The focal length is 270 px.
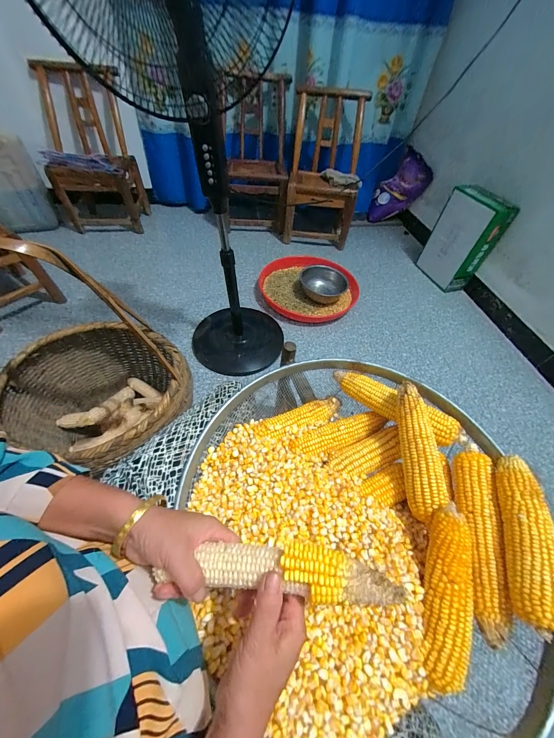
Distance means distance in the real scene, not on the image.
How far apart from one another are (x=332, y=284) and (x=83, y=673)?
4.156 feet

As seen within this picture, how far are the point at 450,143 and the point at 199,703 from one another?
1991 mm

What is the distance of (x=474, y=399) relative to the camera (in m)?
0.992

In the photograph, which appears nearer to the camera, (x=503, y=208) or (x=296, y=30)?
(x=503, y=208)

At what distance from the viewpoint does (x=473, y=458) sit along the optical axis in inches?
16.63

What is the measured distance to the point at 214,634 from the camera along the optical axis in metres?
0.312

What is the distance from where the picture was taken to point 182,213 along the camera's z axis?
159.6cm

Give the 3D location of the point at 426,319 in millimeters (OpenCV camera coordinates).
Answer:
(671, -222, 1217)

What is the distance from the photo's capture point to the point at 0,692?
14.4 centimetres

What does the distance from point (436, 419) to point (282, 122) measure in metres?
1.757

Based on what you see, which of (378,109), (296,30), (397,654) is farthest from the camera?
(378,109)

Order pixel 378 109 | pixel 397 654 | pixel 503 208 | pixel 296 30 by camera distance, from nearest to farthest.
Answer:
pixel 397 654, pixel 503 208, pixel 296 30, pixel 378 109

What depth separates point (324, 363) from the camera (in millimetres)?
538

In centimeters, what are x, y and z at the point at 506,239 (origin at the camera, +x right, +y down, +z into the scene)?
(98.8, -55.5, 117.0)

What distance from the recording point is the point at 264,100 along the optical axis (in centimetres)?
131.9

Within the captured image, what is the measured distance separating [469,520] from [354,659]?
0.764 feet

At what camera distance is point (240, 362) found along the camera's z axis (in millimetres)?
1098

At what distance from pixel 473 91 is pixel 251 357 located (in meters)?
1.487

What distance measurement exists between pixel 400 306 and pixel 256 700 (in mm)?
1351

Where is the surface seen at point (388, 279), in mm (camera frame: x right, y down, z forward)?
(580, -464, 1414)

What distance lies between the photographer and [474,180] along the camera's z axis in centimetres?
122.8

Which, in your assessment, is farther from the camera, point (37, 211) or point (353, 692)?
point (37, 211)

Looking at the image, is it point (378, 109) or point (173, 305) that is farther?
point (378, 109)
